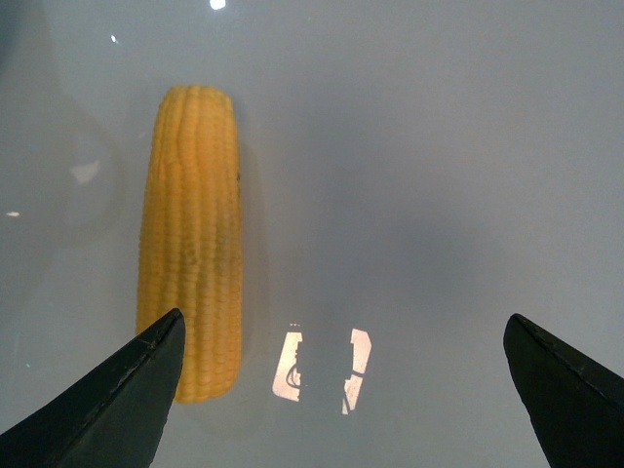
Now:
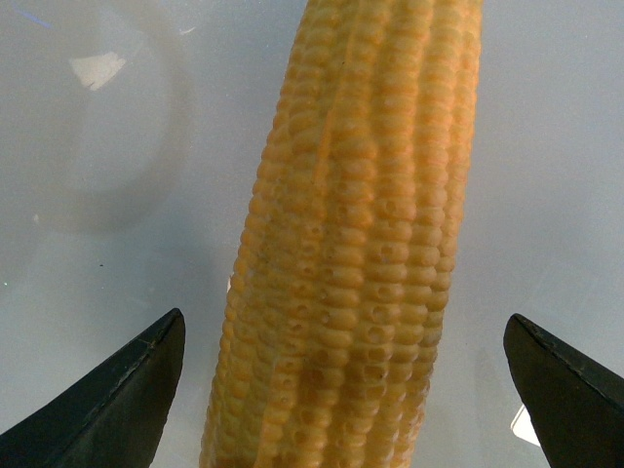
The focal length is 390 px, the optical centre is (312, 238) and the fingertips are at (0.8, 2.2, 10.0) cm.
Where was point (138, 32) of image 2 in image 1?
[104, 148]
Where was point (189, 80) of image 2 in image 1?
[125, 173]
